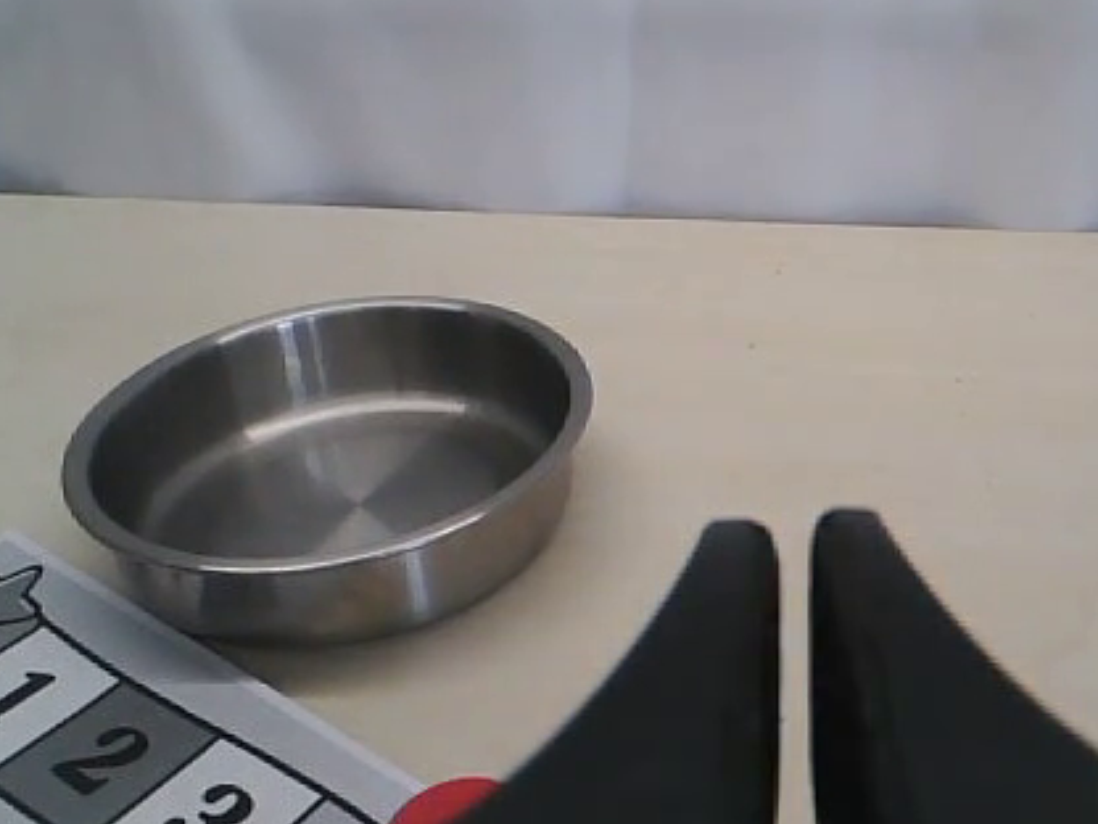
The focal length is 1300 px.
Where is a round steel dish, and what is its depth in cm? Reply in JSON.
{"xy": [336, 471], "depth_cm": 50.7}
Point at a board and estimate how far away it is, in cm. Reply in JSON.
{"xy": [120, 806], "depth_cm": 36.8}
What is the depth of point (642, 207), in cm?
74.7
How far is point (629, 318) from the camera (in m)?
0.631
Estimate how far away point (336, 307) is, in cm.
53.5
